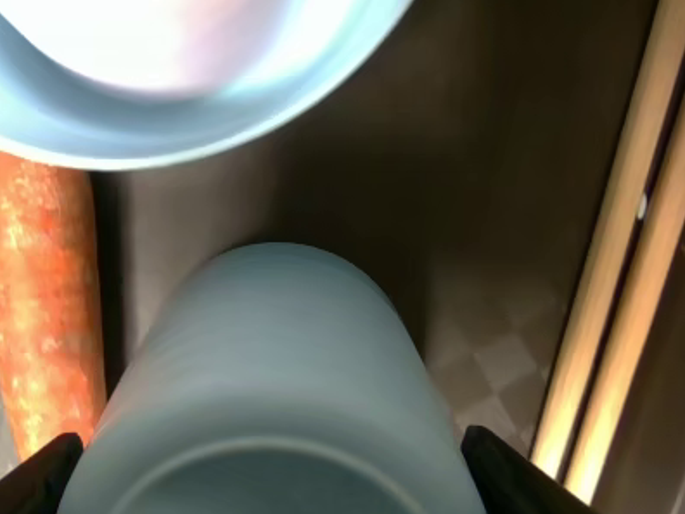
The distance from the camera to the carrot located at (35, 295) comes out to 0.114 m.
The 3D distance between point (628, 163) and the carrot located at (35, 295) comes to 0.142 m.
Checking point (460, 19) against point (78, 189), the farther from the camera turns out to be point (460, 19).
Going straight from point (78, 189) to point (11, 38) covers 0.035 m.
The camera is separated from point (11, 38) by 0.113 m.
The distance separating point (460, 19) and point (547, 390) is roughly 0.097 m.
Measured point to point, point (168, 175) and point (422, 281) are 0.071 m apart.
